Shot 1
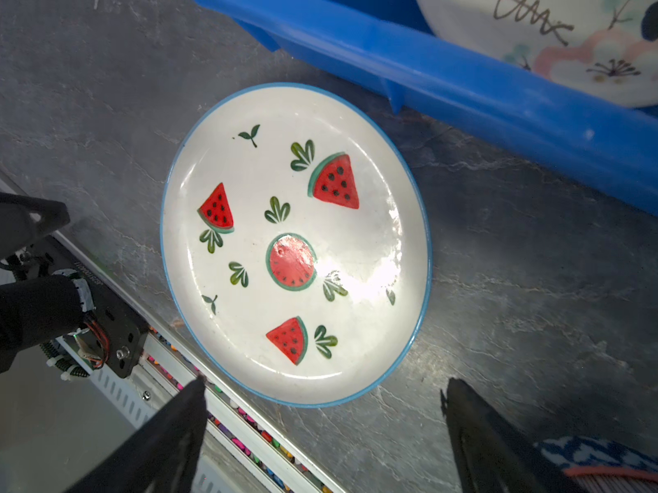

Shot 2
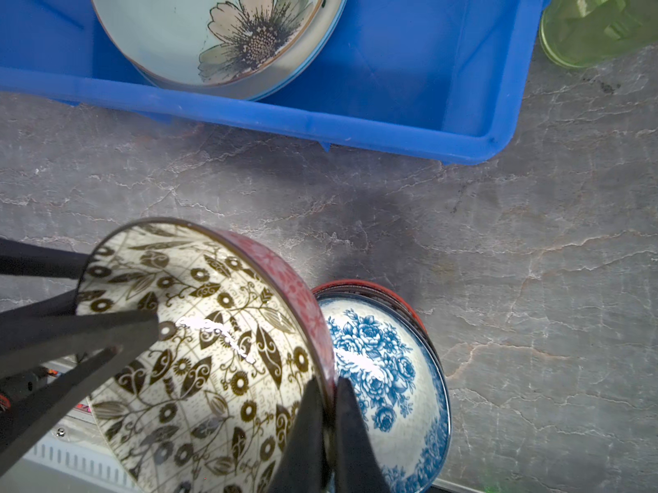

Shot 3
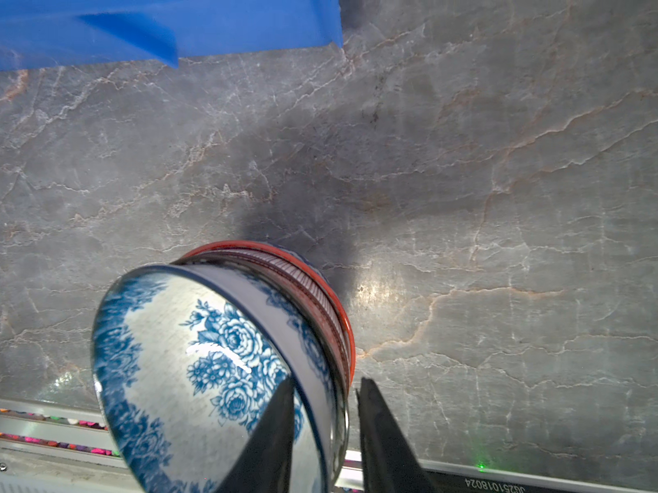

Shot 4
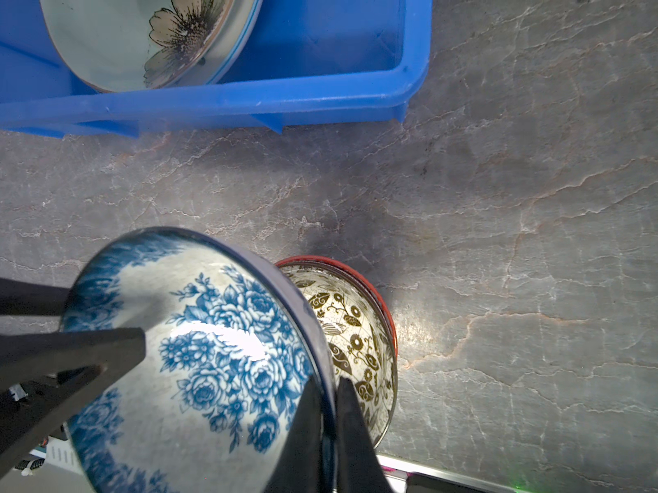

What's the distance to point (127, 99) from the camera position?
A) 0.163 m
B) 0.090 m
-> A) 0.163 m
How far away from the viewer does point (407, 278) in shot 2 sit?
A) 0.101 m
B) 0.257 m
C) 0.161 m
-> B) 0.257 m
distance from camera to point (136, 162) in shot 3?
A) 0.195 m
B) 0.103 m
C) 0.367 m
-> A) 0.195 m
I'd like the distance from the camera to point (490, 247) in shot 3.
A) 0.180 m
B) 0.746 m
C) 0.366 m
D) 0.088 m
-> A) 0.180 m
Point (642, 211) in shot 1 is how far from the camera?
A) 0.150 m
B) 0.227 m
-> A) 0.150 m
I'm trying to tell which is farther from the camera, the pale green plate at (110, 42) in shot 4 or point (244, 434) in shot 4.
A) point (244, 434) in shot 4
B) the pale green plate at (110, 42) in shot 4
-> B) the pale green plate at (110, 42) in shot 4
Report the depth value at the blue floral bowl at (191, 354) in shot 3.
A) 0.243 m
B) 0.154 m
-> B) 0.154 m
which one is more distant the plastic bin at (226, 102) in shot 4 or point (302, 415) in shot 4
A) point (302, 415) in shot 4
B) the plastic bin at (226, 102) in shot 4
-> B) the plastic bin at (226, 102) in shot 4
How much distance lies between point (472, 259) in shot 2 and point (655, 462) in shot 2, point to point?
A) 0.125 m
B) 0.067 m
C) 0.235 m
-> C) 0.235 m
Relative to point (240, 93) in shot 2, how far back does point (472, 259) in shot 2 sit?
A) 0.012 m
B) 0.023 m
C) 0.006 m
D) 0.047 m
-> D) 0.047 m
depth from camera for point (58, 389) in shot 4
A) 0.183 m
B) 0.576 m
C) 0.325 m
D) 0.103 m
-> D) 0.103 m
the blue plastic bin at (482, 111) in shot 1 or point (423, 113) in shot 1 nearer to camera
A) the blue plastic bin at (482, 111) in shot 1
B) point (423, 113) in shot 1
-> A) the blue plastic bin at (482, 111) in shot 1
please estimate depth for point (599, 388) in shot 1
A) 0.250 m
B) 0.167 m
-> B) 0.167 m
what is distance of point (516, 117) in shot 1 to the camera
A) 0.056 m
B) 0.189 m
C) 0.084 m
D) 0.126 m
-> C) 0.084 m
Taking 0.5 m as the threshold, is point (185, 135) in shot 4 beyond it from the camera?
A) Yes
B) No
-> B) No
